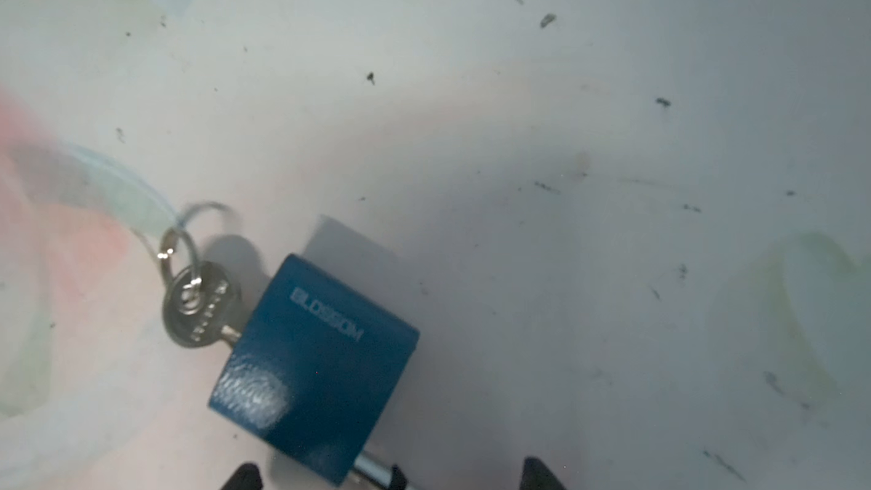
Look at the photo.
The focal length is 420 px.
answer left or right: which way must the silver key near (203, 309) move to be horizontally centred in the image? Right.
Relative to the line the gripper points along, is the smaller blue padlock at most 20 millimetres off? No.
